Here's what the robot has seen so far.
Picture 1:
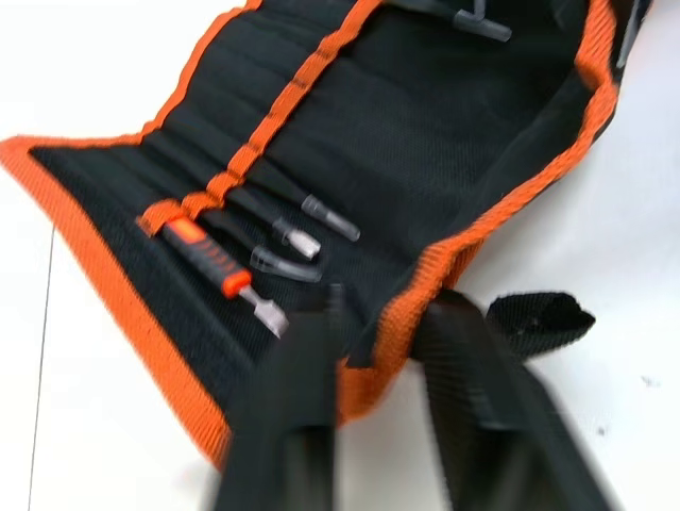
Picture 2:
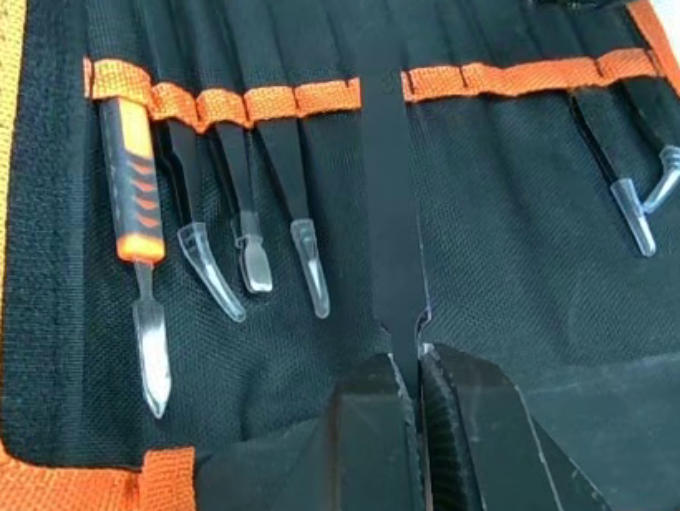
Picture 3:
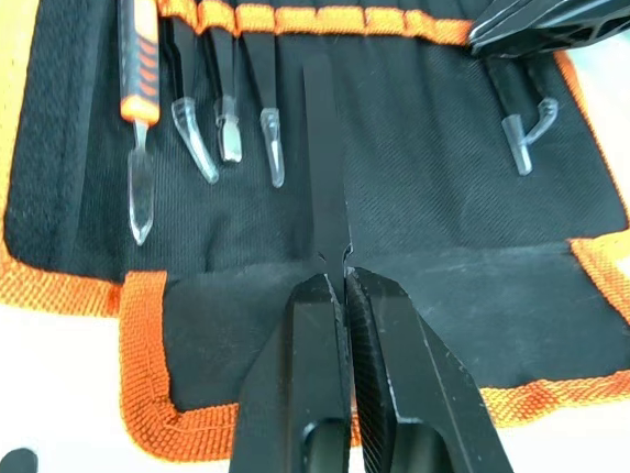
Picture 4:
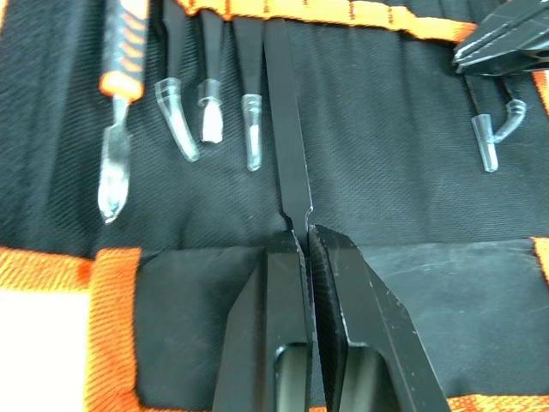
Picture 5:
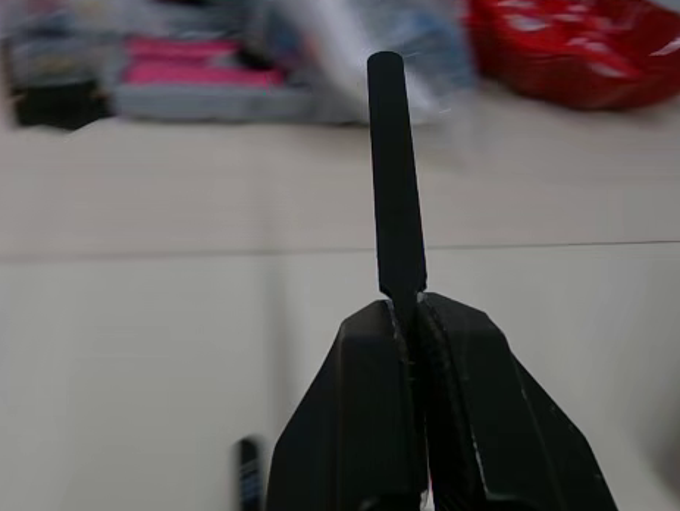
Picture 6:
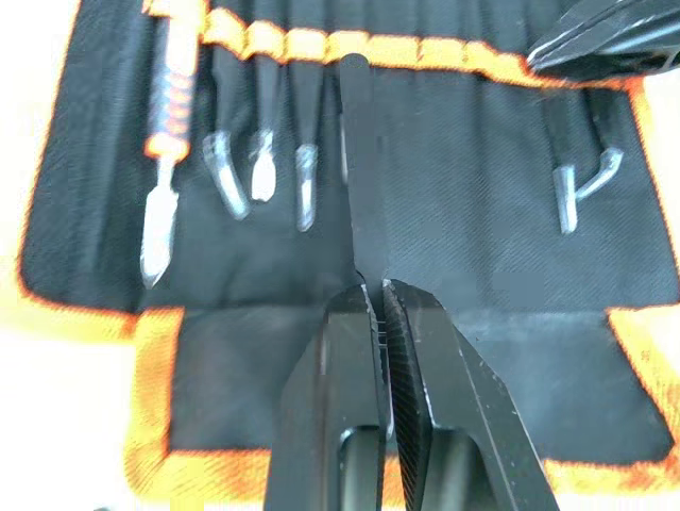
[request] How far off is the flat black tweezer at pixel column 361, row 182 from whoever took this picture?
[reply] The depth is 0.119 metres.
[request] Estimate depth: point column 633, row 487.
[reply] I'd say 0.119 metres.
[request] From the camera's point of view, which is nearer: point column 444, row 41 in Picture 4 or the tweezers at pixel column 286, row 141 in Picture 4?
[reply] The tweezers at pixel column 286, row 141 in Picture 4 is closer to the camera.
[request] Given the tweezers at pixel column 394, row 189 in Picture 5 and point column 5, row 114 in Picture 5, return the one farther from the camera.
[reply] Point column 5, row 114 in Picture 5, I'd say.
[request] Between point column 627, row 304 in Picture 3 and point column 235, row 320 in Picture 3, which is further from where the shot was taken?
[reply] Point column 627, row 304 in Picture 3 is more distant.
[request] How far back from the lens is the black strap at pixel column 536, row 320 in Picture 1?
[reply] Its depth is about 0.094 metres.
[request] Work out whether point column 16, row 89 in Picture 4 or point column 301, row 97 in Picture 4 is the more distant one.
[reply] Point column 301, row 97 in Picture 4 sits farther back.
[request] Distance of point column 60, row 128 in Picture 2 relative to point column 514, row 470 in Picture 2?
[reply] It's about 0.127 metres.
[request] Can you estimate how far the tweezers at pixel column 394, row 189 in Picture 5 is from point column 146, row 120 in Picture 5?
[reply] I'd say 0.265 metres.
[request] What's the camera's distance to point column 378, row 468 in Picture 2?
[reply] Roughly 0.064 metres from the viewpoint.
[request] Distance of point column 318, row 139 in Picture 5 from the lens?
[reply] It's roughly 0.346 metres from the lens.
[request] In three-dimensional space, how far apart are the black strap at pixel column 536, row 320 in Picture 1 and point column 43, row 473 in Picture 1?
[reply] The distance is about 0.187 metres.
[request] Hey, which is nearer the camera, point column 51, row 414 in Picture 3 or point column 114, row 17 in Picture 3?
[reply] That would be point column 51, row 414 in Picture 3.
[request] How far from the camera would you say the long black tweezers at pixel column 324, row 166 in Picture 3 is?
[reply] Somewhere near 0.124 metres.
